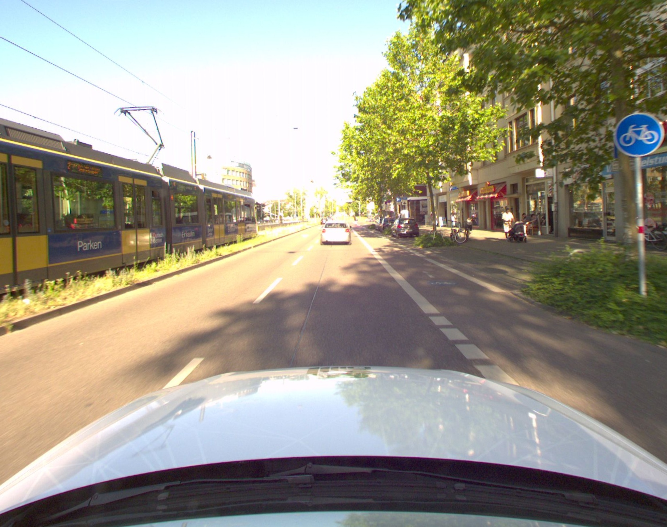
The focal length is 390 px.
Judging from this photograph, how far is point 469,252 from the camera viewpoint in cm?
1678

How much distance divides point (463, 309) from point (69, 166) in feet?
28.7

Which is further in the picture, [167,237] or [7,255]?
[167,237]

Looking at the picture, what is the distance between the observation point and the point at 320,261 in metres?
14.7

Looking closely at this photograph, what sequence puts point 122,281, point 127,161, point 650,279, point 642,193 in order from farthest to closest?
point 642,193
point 127,161
point 122,281
point 650,279

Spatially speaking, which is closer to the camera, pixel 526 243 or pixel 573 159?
pixel 573 159

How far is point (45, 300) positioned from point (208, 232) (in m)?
10.4

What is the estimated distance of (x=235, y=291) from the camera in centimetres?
880

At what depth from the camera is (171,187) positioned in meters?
13.5

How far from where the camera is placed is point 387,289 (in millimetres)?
8872

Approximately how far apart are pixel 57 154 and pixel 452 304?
878cm

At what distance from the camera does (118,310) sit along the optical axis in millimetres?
7099

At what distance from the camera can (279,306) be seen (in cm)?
720

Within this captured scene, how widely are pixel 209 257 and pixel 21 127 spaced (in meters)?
7.87

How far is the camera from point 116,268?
1043 cm

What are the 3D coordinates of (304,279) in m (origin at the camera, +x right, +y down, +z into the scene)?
(-0.74, 0.38, 10.31)

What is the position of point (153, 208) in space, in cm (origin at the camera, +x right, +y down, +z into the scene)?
(-580, -177, 1249)

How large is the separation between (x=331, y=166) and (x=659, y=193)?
77.6 feet

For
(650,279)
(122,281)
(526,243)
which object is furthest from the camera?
(526,243)

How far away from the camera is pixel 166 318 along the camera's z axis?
21.2 feet

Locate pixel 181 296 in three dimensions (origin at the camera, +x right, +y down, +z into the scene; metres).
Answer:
(-3.16, 0.65, 8.29)

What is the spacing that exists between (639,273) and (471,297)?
2731 millimetres

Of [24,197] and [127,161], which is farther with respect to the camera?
[127,161]
